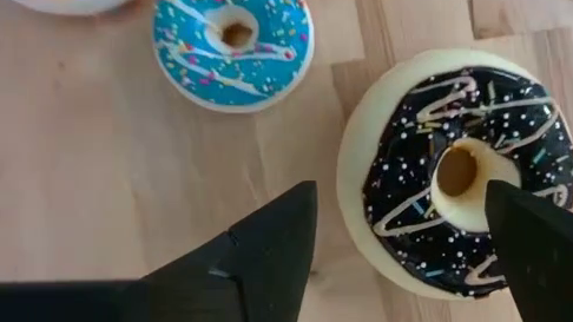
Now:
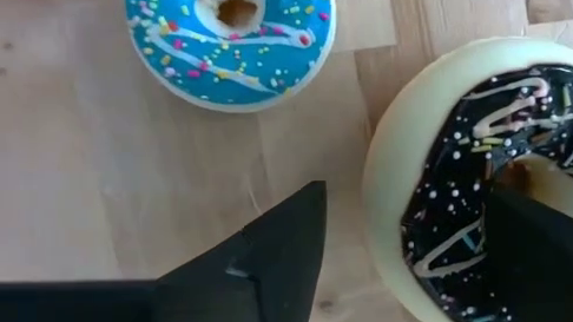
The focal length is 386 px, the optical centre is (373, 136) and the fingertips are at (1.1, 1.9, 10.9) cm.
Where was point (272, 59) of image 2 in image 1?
[264, 70]
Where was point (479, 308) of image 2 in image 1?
[431, 263]
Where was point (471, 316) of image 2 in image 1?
[424, 269]
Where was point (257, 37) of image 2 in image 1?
[252, 53]
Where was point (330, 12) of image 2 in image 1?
[308, 34]
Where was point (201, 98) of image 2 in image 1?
[208, 101]
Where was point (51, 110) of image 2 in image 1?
[93, 114]
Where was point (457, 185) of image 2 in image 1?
[406, 160]
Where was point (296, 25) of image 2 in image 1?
[281, 44]
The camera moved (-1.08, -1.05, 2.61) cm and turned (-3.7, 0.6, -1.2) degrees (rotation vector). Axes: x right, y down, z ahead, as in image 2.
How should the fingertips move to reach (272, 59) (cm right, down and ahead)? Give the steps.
Match in image 1: (264, 70)
Lens distortion: small
Without the rotation = (264, 70) rotated by (3.7, -0.6, 1.2) degrees = (260, 41)
Shift in y = 41 - 59 = -18 px
Pixels from centre = 41 - 136 = -95 px
Depth = (focal length × move down - pixels from centre × move ahead) / shift = (386 × (-1.05) - (-95) × 2.61) / (-18) = (-405.3 - (-247.95)) / (-18) = -157.35 / (-18) = 8.7 cm
Right of the camera = (x - centre x) × depth / focal length = (272 - 373) × 8.7 / 386 = -2.3 cm
Down from the camera = (y - centre y) × depth / focal length = (59 - 136) × 8.7 / 386 = -1.7 cm
From the fingertips = (right, down, depth) - fingertips = (-2.3, -1.7, 8.7) - (1.1, 1.9, 10.9) = (-3.4, -3.6, -2.2) cm
Between the fingers? no
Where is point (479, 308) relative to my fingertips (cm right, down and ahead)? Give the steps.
Match in image 1: (431, 263)
Lens distortion: small
Without the rotation = (431, 263) rotated by (3.7, -0.6, 1.2) degrees = (423, 237)
Shift in y = 237 - 308 = -71 px
Pixels from centre = 237 - 136 = 101 px
Depth = (focal length × move down - pixels from centre × move ahead) / shift = (386 × (-1.05) - 101 × 2.61) / (-71) = (-405.3 - 263.61) / (-71) = -668.91 / (-71) = 9.4 cm
Right of the camera = (x - centre x) × depth / focal length = (479 - 373) × 9.4 / 386 = 2.6 cm
Down from the camera = (y - centre y) × depth / focal length = (308 - 136) × 9.4 / 386 = 4.2 cm
From the fingertips = (right, down, depth) - fingertips = (2.6, 4.2, 9.4) - (1.1, 1.9, 10.9) = (1.5, 2.3, -1.5) cm
Between the fingers? maybe
